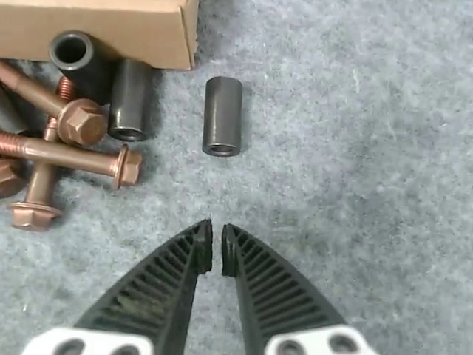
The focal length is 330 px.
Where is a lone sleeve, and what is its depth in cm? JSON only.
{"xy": [222, 115], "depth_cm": 15.6}
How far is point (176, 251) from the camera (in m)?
0.11
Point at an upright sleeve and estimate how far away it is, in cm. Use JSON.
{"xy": [71, 50], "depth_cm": 14.5}
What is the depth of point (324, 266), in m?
0.15
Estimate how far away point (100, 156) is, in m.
0.15
